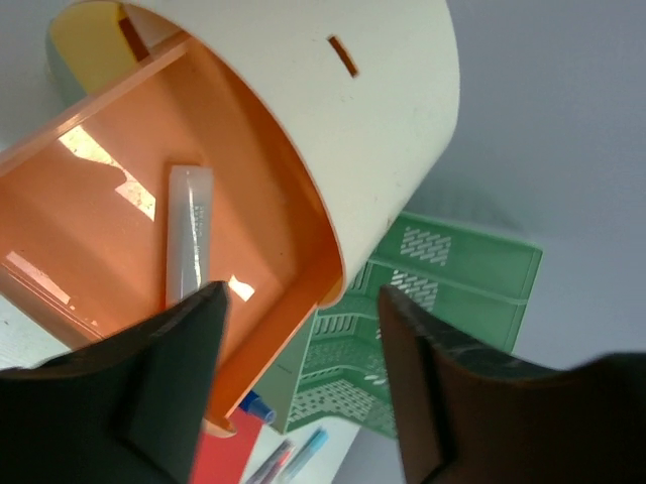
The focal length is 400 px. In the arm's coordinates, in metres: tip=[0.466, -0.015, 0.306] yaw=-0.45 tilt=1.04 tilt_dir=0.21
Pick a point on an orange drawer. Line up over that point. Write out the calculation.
Orange drawer: pixel (91, 233)
Going straight down, the gripper lands at: (155, 241)
Error right in the picture ~ -0.029 m
Error up in the picture ~ 0.010 m
Picture right, in the arm's axes = (cos(yaw), sin(yaw)) = (cos(-0.45), sin(-0.45)) = (0.900, -0.435)
Picture up, in the arm's axes = (-sin(yaw), cos(yaw)) = (0.435, 0.900)
Move = error right * picture right + error up * picture up = -0.029 * (0.900, -0.435) + 0.010 * (0.435, 0.900) = (-0.022, 0.022) m
New position = tip + move = (0.466, -0.015) + (-0.022, 0.022) = (0.444, 0.007) m
Distance to move = sqrt((-0.022)**2 + 0.022**2) = 0.031 m
Lined up to begin with (within 0.02 m)? 0.031 >= 0.02, so no
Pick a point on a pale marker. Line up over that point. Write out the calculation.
Pale marker: pixel (189, 237)
Going straight down, the gripper lands at: (155, 241)
Error right in the picture ~ 0.012 m
Error up in the picture ~ 0.001 m
Picture right, in the arm's axes = (cos(yaw), sin(yaw)) = (cos(-0.45), sin(-0.45)) = (0.900, -0.435)
Picture up, in the arm's axes = (-sin(yaw), cos(yaw)) = (0.435, 0.900)
Move = error right * picture right + error up * picture up = 0.012 * (0.900, -0.435) + 0.001 * (0.435, 0.900) = (0.011, -0.004) m
New position = tip + move = (0.466, -0.015) + (0.011, -0.004) = (0.477, -0.019) m
Distance to move = sqrt(0.011**2 + (-0.004)**2) = 0.012 m
Lined up to begin with (within 0.02 m)? 0.012 < 0.02, so yes
